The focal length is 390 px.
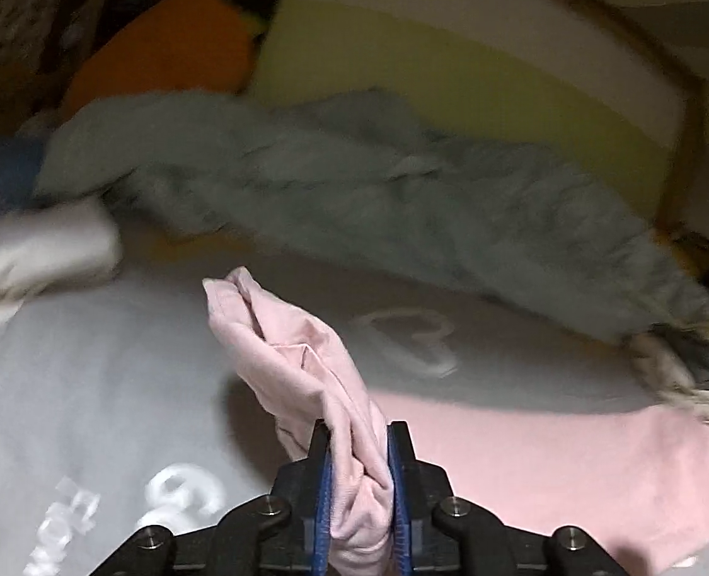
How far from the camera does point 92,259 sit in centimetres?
28.5

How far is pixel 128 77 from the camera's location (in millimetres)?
649

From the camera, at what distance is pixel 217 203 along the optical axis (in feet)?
1.756

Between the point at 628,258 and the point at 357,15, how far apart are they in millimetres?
887

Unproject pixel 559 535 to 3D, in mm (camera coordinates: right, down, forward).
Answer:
(44, 51, 61)

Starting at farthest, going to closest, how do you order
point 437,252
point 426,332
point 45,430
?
point 437,252 → point 426,332 → point 45,430

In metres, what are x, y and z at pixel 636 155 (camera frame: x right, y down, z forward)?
(0.984, -0.500, 1.048)

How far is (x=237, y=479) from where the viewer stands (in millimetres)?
175

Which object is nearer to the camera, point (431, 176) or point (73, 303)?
point (73, 303)

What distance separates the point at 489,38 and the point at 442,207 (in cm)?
71.2

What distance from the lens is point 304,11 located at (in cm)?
84.2

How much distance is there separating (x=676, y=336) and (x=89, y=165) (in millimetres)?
890

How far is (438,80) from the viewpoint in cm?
93.6

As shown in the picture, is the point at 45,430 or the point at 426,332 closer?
the point at 45,430

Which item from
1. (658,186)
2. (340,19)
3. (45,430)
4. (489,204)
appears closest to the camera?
(45,430)

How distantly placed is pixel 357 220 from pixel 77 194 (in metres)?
0.421

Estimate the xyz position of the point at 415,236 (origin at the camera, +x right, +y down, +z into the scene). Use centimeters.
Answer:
(8.9, -7.7, 56.2)

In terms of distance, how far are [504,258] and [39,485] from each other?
1.900 feet

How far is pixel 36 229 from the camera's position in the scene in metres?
0.273

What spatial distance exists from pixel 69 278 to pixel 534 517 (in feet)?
1.321

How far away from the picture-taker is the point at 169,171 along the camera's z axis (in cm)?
49.9

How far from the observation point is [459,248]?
21.91 inches

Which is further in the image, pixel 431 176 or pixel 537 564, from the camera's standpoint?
pixel 431 176
